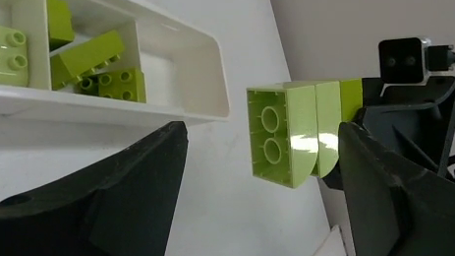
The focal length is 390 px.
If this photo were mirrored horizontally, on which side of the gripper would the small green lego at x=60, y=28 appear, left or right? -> right
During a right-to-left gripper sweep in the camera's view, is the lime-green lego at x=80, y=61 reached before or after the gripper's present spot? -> after
